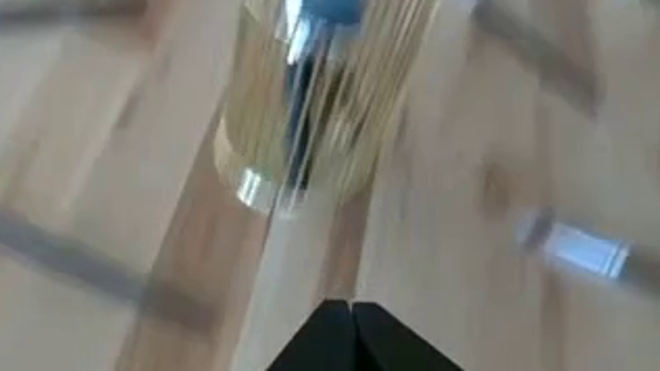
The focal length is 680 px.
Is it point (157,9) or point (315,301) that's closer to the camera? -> It looks like point (315,301) is nearer.
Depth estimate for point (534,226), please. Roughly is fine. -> 349 millimetres.
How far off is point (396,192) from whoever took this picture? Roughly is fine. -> Its depth is about 343 millimetres.
